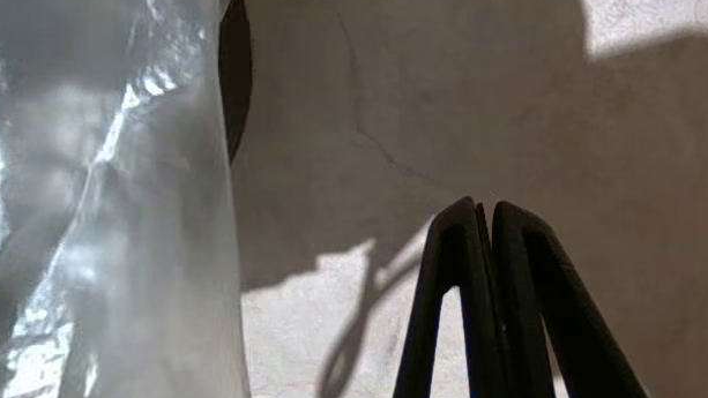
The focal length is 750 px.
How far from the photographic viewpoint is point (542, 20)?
0.307 metres

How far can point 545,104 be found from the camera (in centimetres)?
31.4

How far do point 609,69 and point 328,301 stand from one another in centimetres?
16.2

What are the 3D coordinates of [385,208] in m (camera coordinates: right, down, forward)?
(0.014, 0.005, 0.337)

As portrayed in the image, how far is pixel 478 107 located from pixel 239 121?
0.338 feet

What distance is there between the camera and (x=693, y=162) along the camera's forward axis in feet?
1.009

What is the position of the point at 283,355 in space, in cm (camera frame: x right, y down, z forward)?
(-3.3, 7.6, 36.2)

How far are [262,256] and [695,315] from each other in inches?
7.86

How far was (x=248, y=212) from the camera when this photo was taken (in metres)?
0.350

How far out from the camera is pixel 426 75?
321 millimetres

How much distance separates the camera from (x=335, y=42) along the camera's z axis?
325mm

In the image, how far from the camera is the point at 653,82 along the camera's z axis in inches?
11.95

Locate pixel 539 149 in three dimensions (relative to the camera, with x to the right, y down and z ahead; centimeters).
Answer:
(8.0, -2.1, 31.8)

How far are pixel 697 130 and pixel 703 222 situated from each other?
4.0 cm

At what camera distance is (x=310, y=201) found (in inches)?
13.48

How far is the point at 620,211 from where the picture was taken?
31.8 centimetres
